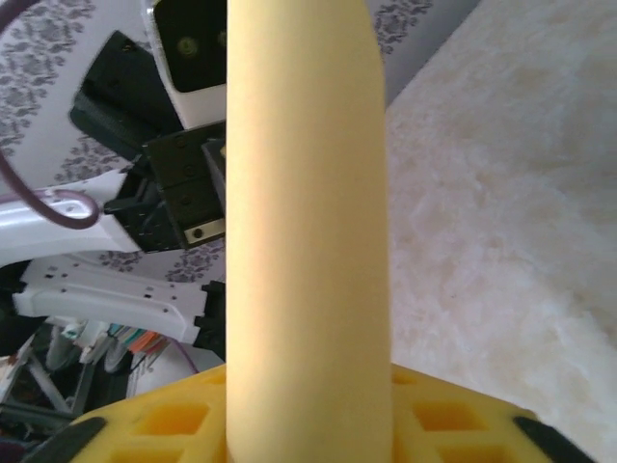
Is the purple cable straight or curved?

The purple cable is curved.

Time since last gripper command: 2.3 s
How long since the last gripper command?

The last gripper command was 2.3 seconds ago.

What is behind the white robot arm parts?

A wall with a grey floral pattern

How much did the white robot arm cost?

Can't tell from the photo

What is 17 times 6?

17 times 6 is 102.

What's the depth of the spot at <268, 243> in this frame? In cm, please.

6.1 cm

